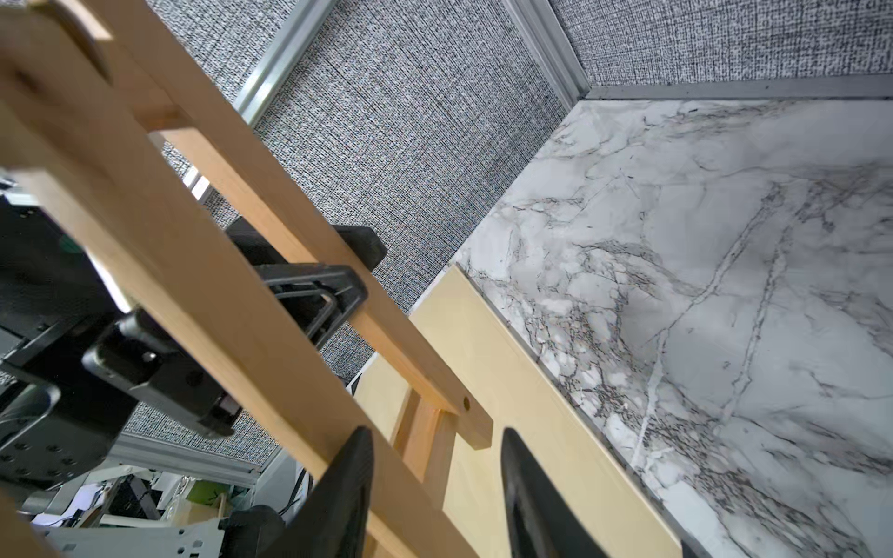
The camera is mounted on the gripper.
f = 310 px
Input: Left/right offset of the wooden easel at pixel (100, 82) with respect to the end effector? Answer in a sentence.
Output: Centering the tool tip on the wooden easel at pixel (100, 82) calls for a sideways translation of 8.0 cm to the left.
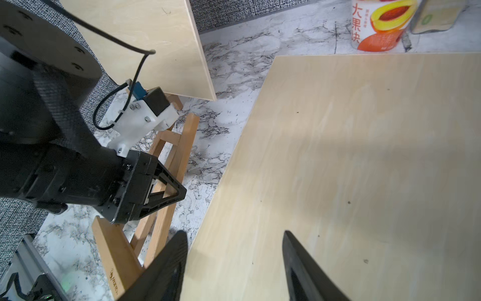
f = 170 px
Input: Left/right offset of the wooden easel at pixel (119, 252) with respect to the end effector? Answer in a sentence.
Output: Centering the tool tip on the wooden easel at pixel (119, 252) calls for a sideways translation of 15.0 cm to the left.
